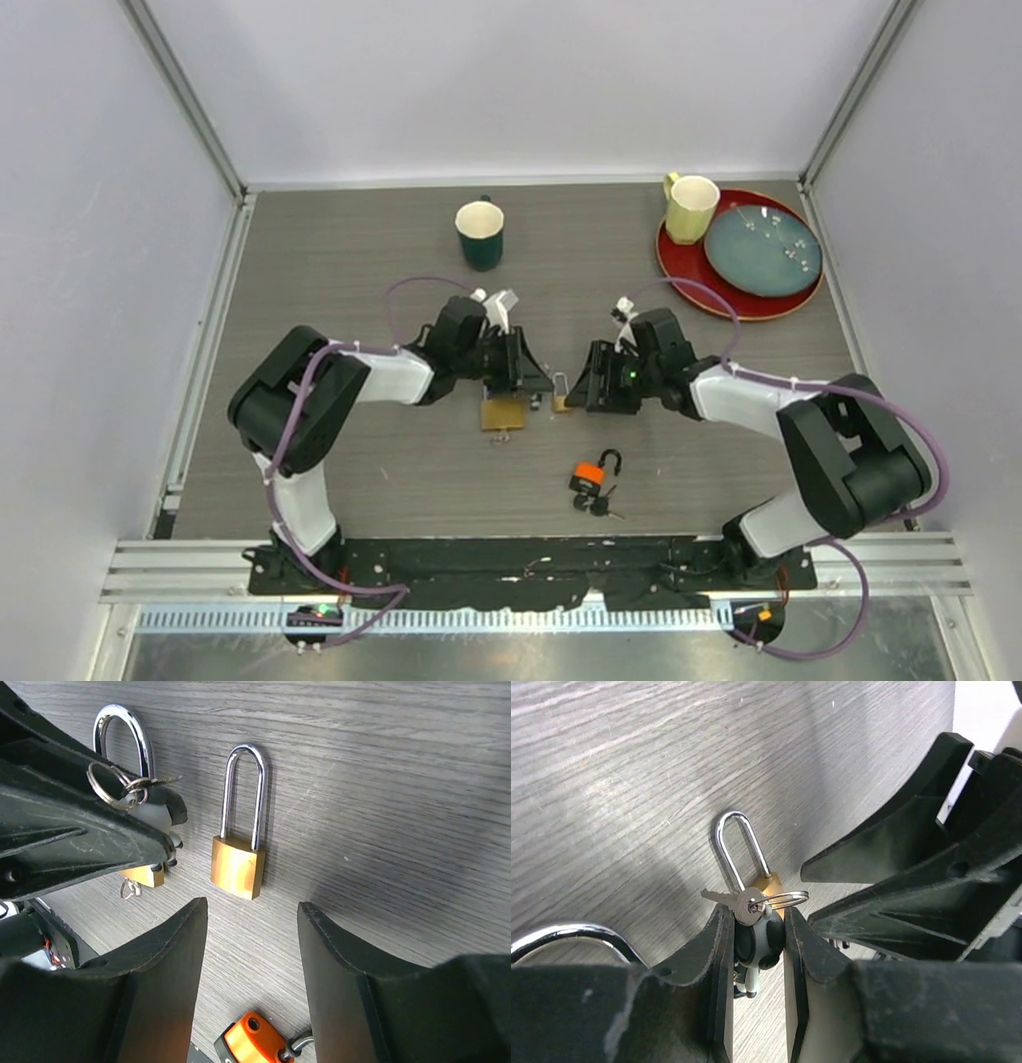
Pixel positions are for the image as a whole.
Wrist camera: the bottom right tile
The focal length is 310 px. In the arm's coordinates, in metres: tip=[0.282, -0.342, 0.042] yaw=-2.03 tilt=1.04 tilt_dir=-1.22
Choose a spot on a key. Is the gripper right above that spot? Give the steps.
Key: pixel (738, 902)
Going straight down, the gripper lands at: (721, 901)
Gap right in the image ≈ -0.023 m, ignoring height (the point only appears right of the landing spot because of the viewpoint)
Gap up in the image ≈ 0.012 m
Image right, in the arm's axes = (cos(yaw), sin(yaw)) = (cos(-2.03), sin(-2.03)) = (-0.443, -0.896)
Image up, in the arm's axes = (-sin(yaw), cos(yaw)) = (0.896, -0.443)
Move = gap right × image right + gap up × image up = -0.023 × (-0.443, -0.896) + 0.012 × (0.896, -0.443) = (0.021, 0.015) m
Target = tip + move = (0.282, -0.342) + (0.021, 0.015) = (0.303, -0.327) m
Length of the move = √(0.021² + 0.015²) = 0.026 m
Lined up (within 0.02 m)? 0.026 ≥ 0.02, so no
